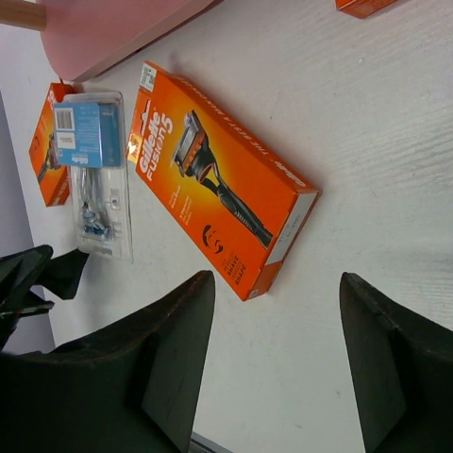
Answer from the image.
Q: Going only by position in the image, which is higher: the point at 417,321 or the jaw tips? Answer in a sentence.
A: In the image, the jaw tips appear higher than the point at 417,321.
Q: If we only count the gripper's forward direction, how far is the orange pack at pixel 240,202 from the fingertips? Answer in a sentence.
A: The along-axis distance from the fingertips to the orange pack at pixel 240,202 works out to 9.4 centimeters.
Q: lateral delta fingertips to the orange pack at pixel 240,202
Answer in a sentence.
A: With respect to the gripper tips, the lateral displacement of the orange pack at pixel 240,202 is 2.3 centimeters left.
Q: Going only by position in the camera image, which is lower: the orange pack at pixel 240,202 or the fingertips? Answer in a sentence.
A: The fingertips are lower in the camera image.
